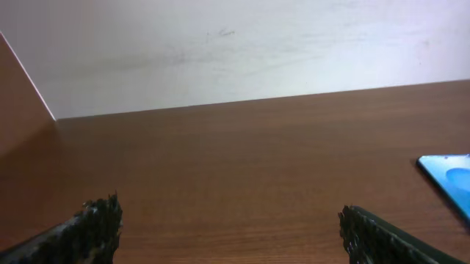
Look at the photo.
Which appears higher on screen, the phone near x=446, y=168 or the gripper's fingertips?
The phone near x=446, y=168.
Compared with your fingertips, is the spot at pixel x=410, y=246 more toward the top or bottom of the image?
Bottom.
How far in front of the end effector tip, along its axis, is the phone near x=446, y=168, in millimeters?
About 197 mm.
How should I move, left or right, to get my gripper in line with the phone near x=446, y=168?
right
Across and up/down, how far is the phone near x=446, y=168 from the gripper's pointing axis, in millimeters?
Right by 287 mm; down by 113 mm.
